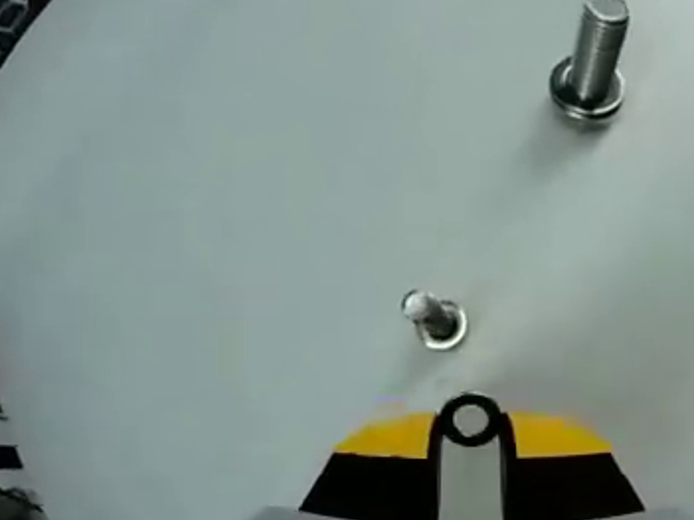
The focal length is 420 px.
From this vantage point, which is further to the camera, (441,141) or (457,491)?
(441,141)

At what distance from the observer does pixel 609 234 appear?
14.9 cm

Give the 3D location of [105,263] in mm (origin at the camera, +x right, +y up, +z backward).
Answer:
(-166, -6, -250)

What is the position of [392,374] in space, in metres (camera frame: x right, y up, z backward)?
(0.017, -0.047, -0.169)

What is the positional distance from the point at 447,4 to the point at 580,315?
190 millimetres

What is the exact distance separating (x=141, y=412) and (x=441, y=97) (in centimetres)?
24.0

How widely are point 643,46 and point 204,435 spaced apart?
0.311m

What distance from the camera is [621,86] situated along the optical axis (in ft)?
0.484

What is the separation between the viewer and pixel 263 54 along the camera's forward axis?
247 millimetres

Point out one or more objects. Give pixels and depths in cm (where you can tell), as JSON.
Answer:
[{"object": "small metal washer", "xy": [471, 424]}, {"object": "thicker stud", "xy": [594, 64], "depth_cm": 13.1}, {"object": "white table", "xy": [258, 143], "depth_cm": 22.5}]

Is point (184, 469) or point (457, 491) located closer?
point (457, 491)

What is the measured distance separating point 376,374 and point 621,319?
0.341ft

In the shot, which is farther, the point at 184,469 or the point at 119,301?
the point at 119,301

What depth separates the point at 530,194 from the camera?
0.543 ft

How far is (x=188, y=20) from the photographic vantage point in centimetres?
29.8

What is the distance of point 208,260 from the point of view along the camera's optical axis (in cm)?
21.6

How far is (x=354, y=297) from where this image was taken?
0.182 meters

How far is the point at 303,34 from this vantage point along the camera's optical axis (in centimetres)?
24.0
